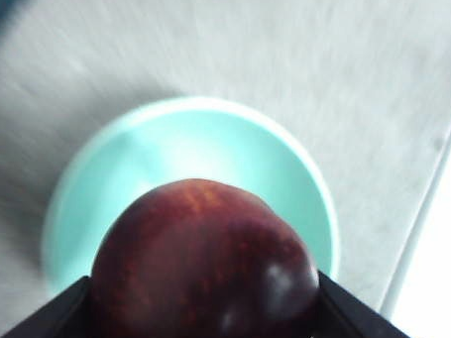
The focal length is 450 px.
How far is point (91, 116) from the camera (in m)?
0.232
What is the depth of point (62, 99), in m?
0.230
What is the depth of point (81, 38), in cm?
23.6
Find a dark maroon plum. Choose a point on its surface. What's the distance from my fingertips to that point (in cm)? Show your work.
Where the fingertips would meet: pixel (207, 286), depth ≈ 12.3 cm
Dark maroon plum: pixel (203, 281), depth ≈ 9.8 cm
Ahead = object depth − fingertip depth = 9.8 − 12.3 = -2.5 cm
Right of the fingertips ≈ -0.1 cm
Down from the fingertips ≈ -0.7 cm
Total distance = √(ahead² + right² + down²) = √((-2.5)² + (-0.1)² + (-0.7)²) = 2.6 cm
